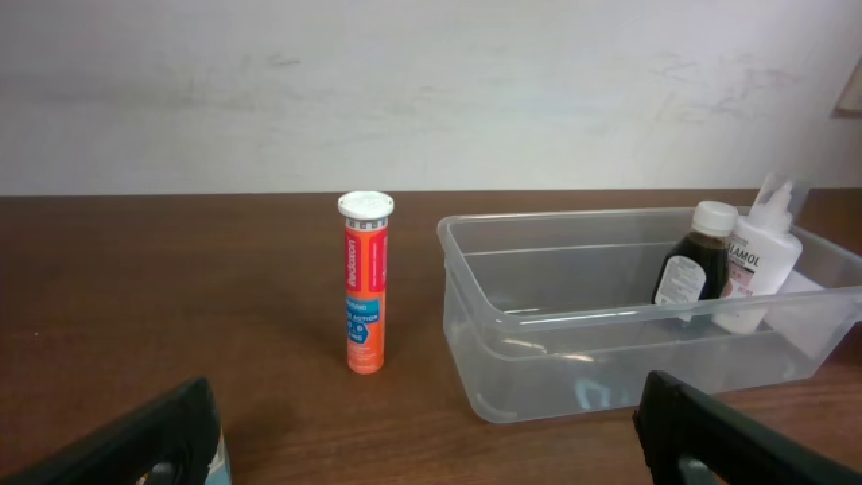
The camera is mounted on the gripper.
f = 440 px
Input: Which vertical edge of the picture, right or left, is furthest from the dark bottle @ 692,275?
Output: Left
Input: Suppose the dark bottle @ 692,275 were carried across to the other side of the gripper. Would the gripper then be to the left of it, as the camera sees it?
Output: No
Input: If this photo were printed as a transparency, would the white bottle @ 764,249 appear on the right or left when viewed face-up?
Output: Right
